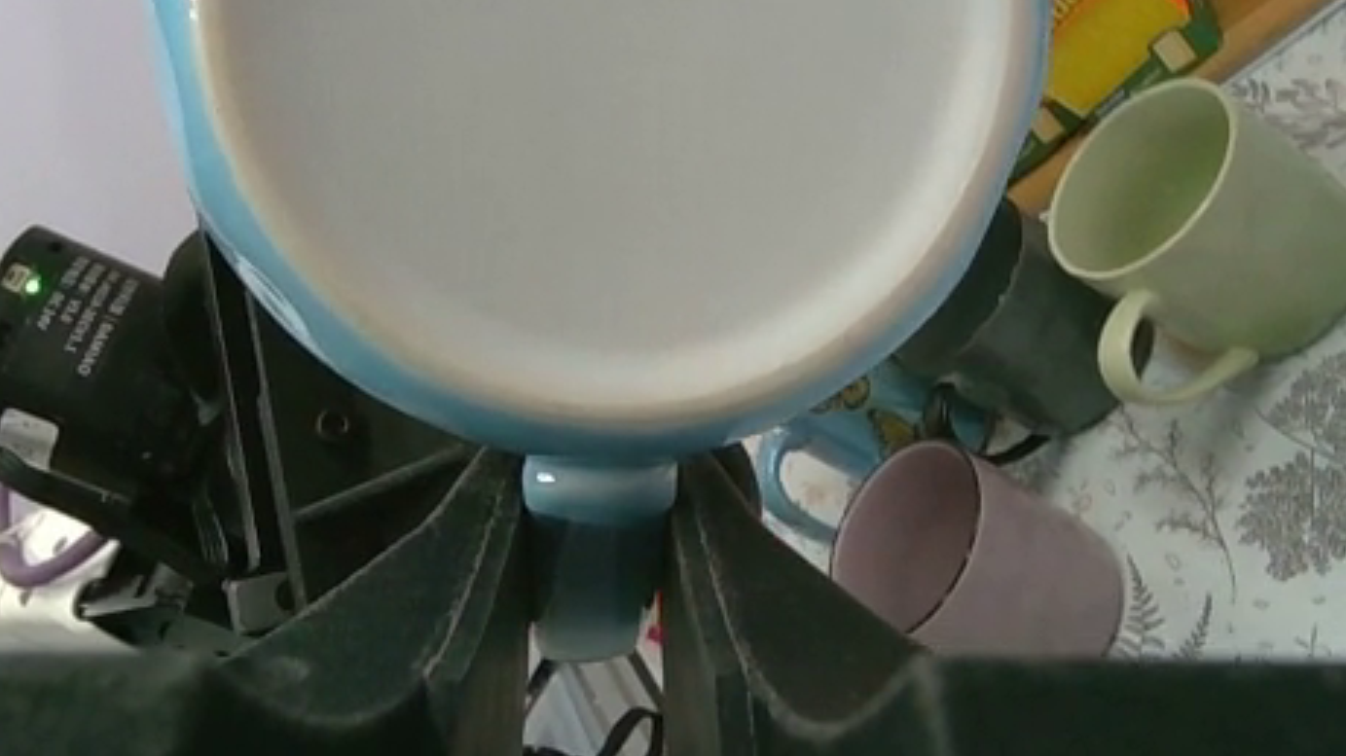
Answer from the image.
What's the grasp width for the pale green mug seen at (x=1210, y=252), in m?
0.097 meters
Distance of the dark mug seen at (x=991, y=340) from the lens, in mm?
489 millimeters
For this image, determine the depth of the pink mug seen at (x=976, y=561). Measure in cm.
43.7 centimeters
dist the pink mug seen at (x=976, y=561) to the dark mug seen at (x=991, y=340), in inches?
4.0 inches
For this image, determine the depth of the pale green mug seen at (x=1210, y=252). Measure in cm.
41.6 centimeters
